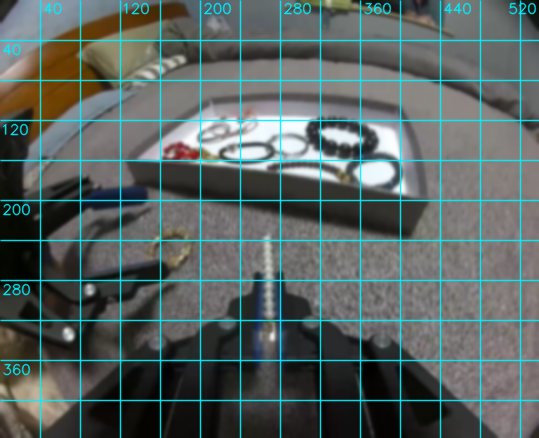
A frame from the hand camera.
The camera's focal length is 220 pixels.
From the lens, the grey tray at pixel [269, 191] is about 0.16 metres away.
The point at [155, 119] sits 0.39 metres from the camera.
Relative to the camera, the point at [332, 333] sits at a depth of 0.07 metres.
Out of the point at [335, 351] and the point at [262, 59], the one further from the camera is the point at [262, 59].
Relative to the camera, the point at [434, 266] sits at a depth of 0.12 metres.
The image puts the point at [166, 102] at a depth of 0.47 metres.
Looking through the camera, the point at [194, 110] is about 0.30 metres away.
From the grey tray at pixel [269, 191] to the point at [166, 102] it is 0.50 metres.
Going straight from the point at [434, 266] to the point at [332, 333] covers 0.10 metres.
